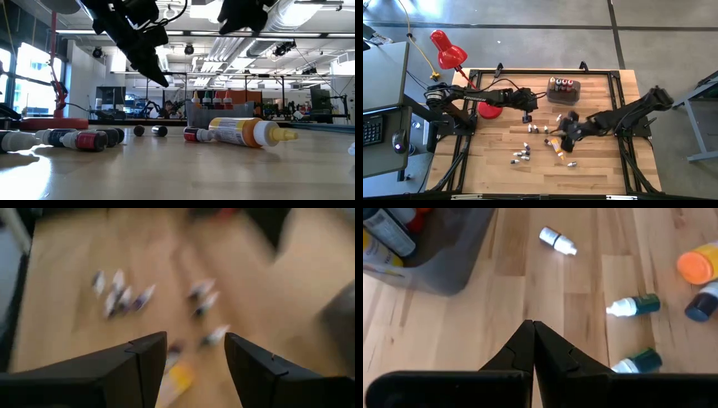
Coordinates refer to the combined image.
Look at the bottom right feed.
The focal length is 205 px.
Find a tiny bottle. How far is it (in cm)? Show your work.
Pixel: (557, 240)
Edge pixels: (541, 232), (576, 252)
Span in the image = sqrt((576 - 541)^2 + (252 - 232)^2) = 40 px
True span: about 4.9 cm
Distance = focal length * true span / span in the image = 205 * 4.9 / 40 = 25.1 cm
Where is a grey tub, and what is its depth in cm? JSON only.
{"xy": [440, 255], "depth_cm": 18.1}
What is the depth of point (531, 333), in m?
0.09
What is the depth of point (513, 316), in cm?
22.5
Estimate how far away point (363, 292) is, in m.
0.26
